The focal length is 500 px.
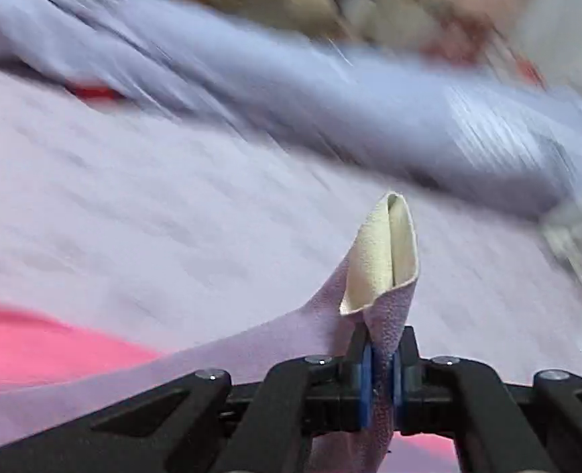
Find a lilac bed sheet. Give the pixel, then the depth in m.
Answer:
[86, 200], 0.482 m

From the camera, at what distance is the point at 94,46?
27.86 inches

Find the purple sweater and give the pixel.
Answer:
[133,388]

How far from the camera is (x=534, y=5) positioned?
2.112 meters

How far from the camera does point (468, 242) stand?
0.750 meters

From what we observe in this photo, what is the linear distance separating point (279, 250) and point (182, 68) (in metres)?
0.390

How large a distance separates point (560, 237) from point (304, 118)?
0.503 m

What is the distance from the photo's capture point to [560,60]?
1955 mm

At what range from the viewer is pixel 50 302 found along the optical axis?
0.347 metres

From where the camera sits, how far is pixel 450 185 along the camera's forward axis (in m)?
0.894

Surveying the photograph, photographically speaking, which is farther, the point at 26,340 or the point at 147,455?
the point at 26,340

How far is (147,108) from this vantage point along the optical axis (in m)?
0.755

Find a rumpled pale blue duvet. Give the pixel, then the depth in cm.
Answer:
[320, 92], 80.0 cm

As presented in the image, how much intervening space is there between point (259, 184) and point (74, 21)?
1.356ft

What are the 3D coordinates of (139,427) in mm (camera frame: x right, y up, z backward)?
(-29, -34, -85)

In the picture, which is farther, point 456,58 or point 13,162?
point 456,58

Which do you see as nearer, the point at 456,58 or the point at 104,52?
the point at 104,52

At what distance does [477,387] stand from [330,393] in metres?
0.030

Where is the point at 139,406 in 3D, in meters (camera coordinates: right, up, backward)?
(-0.029, -0.031, -0.087)

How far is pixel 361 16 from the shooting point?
6.808ft
